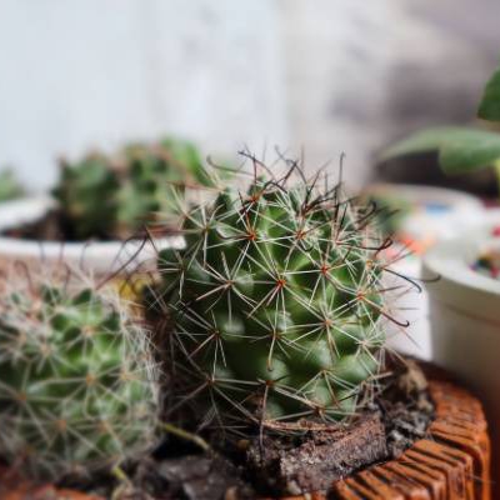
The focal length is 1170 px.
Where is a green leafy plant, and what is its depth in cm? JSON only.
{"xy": [275, 304], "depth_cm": 28.3}
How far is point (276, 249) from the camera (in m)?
0.29
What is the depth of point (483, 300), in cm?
34.4
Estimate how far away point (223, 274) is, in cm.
28.5
